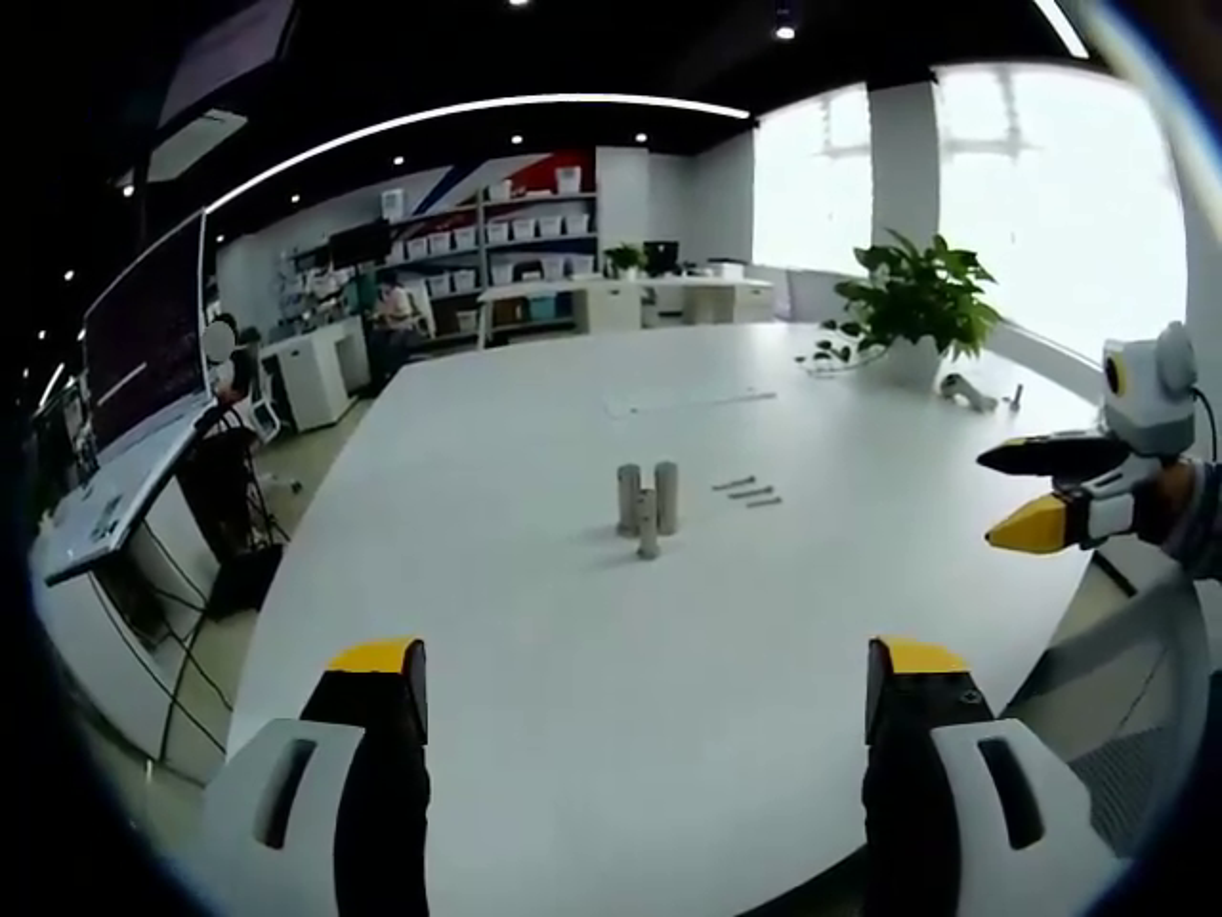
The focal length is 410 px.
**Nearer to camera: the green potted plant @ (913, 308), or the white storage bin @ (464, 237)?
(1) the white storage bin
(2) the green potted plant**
2

